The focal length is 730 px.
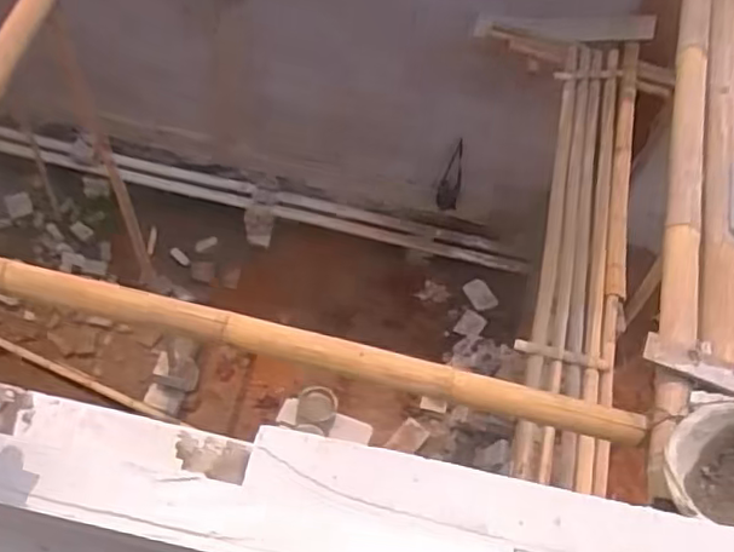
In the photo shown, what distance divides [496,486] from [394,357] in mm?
686

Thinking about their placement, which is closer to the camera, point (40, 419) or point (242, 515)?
point (242, 515)

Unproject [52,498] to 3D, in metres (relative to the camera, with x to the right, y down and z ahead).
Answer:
(-0.334, 0.238, 0.745)

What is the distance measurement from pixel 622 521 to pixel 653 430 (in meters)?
0.61

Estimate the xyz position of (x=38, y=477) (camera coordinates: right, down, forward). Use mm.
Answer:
(-355, 219, 759)

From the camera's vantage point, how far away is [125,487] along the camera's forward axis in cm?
74.8

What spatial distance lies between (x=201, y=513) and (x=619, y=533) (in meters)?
0.43

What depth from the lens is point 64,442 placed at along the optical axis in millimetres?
813

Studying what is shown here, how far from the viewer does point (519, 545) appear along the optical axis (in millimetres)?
720

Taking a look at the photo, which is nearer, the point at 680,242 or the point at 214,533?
the point at 214,533

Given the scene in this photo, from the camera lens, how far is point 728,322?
1.45 meters

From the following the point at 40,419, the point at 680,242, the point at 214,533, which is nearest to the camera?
the point at 214,533

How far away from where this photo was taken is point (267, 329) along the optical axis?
145.9cm

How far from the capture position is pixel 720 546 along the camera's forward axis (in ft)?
2.36

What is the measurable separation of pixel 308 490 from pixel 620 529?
32.6cm

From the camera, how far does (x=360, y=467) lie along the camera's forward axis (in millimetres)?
763

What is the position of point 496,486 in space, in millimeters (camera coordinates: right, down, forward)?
(137, 225, 753)

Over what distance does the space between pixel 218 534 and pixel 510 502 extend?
30.5 centimetres

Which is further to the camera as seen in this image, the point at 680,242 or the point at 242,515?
the point at 680,242

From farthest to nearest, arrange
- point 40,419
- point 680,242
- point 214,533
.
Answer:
1. point 680,242
2. point 40,419
3. point 214,533

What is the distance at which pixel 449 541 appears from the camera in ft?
2.37

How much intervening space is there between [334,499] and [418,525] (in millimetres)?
93

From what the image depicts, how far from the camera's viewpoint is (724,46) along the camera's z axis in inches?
71.83
